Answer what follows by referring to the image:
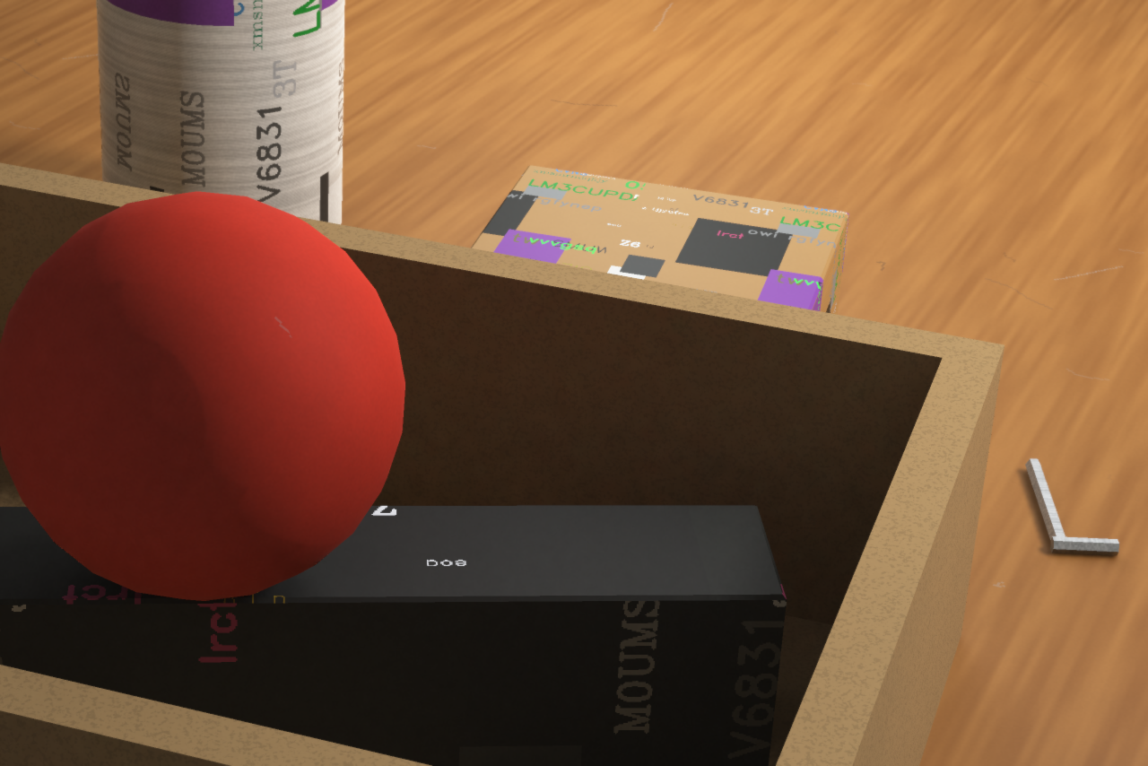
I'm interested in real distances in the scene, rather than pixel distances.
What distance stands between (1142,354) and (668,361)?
21.0cm

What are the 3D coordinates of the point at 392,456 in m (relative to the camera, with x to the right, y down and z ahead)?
(-0.034, 0.014, 0.476)

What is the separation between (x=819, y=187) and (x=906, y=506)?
34.1 centimetres

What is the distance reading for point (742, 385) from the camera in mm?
558

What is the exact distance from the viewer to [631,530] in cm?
52.1

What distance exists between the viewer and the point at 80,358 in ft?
1.473

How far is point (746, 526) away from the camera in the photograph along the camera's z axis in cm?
52.5

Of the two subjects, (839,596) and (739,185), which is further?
(739,185)

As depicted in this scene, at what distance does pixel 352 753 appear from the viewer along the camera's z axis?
403 mm

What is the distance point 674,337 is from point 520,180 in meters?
0.135

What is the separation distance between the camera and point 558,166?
81.6 cm

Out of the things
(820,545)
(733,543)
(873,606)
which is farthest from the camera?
(820,545)

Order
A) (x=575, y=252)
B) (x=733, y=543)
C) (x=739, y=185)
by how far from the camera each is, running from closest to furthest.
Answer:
(x=733, y=543) → (x=575, y=252) → (x=739, y=185)

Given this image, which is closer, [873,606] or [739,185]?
[873,606]

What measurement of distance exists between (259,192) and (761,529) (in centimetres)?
24.4

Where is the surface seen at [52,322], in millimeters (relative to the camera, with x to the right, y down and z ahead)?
(-94, -11, 454)

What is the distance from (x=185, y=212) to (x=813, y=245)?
0.763 ft

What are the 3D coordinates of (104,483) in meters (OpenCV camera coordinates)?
(-0.084, 0.018, 0.450)

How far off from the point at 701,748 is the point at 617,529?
4.8cm

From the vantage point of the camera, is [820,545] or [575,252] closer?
[820,545]

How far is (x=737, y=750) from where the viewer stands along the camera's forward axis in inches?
20.41

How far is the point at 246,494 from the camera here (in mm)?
449

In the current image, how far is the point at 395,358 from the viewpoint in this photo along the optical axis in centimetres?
47.6
